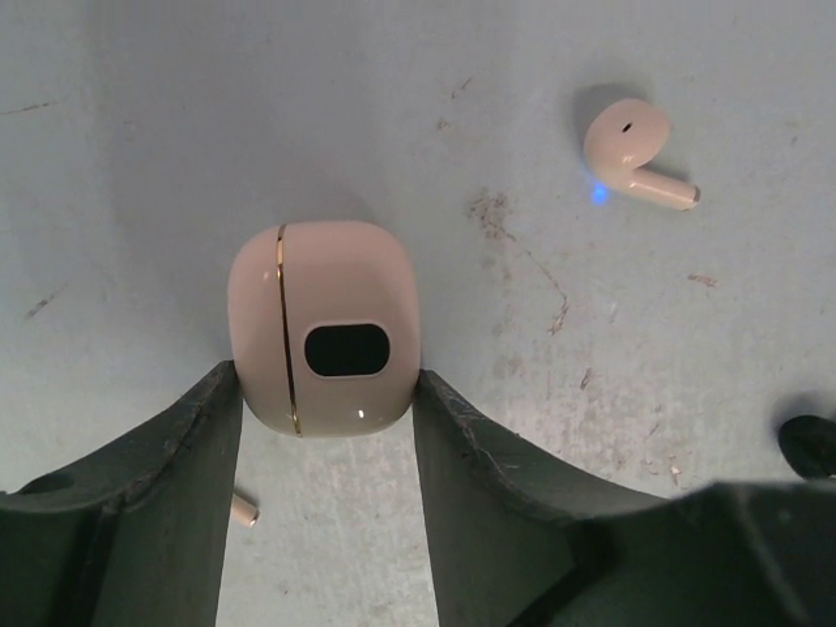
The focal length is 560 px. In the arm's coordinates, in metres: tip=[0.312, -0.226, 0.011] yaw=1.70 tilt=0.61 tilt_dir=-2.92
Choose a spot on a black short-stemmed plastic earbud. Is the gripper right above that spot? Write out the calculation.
Black short-stemmed plastic earbud: at (820, 443)
Spot straight below the gripper: (329, 381)
Offset right in the image ≈ 0.125 m
Offset up in the image ≈ -0.013 m
Image right, in the arm's axes = (cos(yaw), sin(yaw)) = (cos(1.70), sin(1.70)) = (-0.129, 0.992)
Image up, in the arm's axes = (-sin(yaw), cos(yaw)) = (-0.992, -0.129)
Move = offset right × image right + offset up × image up = 0.125 × (-0.129, 0.992) + (-0.013) × (-0.992, -0.129) = (-0.003, 0.126) m
Target = tip + move = (0.312, -0.226) + (-0.003, 0.126) = (0.309, -0.100) m
Length of the move = √((-0.003)² + 0.126²) = 0.126 m
Lined up (within 0.02 m)? 0.126 ≥ 0.02, so no
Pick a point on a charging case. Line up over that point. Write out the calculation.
Charging case: at (320, 290)
Spot straight below the gripper: (329, 381)
Offset right in the image ≈ 0.000 m
Offset up in the image ≈ 0.028 m
Image right, in the arm's axes = (cos(yaw), sin(yaw)) = (cos(1.70), sin(1.70)) = (-0.129, 0.992)
Image up, in the arm's axes = (-sin(yaw), cos(yaw)) = (-0.992, -0.129)
Move = offset right × image right + offset up × image up = 0.000 × (-0.129, 0.992) + 0.028 × (-0.992, -0.129) = (-0.028, -0.004) m
Target = tip + move = (0.312, -0.226) + (-0.028, -0.004) = (0.284, -0.230) m
Length of the move = √((-0.028)² + (-0.004)²) = 0.028 m
Lined up before the move (within 0.02 m)? 0.028 ≥ 0.02, so no
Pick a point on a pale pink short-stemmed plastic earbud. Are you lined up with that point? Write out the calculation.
Pale pink short-stemmed plastic earbud: at (628, 131)
Spot straight below the gripper: (329, 381)
Offset right in the image ≈ 0.068 m
Offset up in the image ≈ 0.063 m
Image right, in the arm's axes = (cos(yaw), sin(yaw)) = (cos(1.70), sin(1.70)) = (-0.129, 0.992)
Image up, in the arm's axes = (-sin(yaw), cos(yaw)) = (-0.992, -0.129)
Move = offset right × image right + offset up × image up = 0.068 × (-0.129, 0.992) + 0.063 × (-0.992, -0.129) = (-0.071, 0.059) m
Target = tip + move = (0.312, -0.226) + (-0.071, 0.059) = (0.241, -0.167) m
Length of the move = √((-0.071)² + 0.059²) = 0.092 m
Lined up (within 0.02 m)? 0.092 ≥ 0.02, so no
